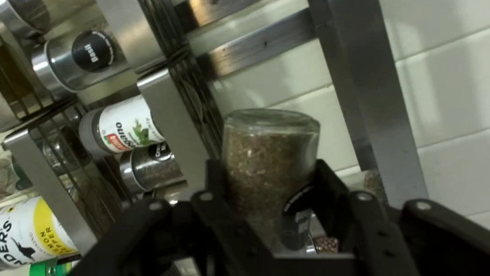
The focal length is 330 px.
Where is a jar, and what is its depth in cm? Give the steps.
Position in the image: (267, 159)
Opposite edges: (227, 173), (308, 183)
Apparent size = √((308 - 227)² + (183 - 173)²) = 82 px
Actual size ≈ 3.4 cm
Depth = focal length · actual size / apparent size = 330 · 3.4 / 82 = 13.7 cm
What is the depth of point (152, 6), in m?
0.23
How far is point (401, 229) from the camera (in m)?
0.12
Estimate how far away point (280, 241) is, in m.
0.14
